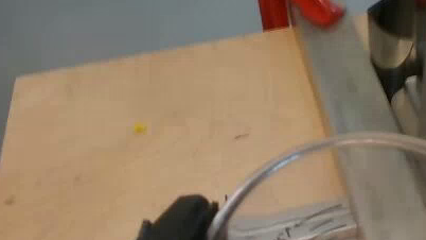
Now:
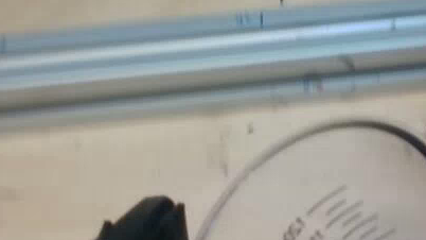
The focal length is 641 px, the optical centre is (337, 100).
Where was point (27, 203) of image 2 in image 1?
out of view
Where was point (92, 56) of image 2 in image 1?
out of view
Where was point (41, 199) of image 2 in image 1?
out of view
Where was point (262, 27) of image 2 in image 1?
hidden
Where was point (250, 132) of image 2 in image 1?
out of view
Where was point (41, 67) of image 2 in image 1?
out of view
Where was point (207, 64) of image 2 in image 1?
out of view
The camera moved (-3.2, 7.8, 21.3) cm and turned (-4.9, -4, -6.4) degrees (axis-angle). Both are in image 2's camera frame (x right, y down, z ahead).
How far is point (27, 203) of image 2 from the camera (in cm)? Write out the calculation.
Match in image 1: out of view, so can't triangulate
Depth ≈ 23.3 cm
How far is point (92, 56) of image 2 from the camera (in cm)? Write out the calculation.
Match in image 1: out of view, so can't triangulate
Depth ≈ 24.2 cm
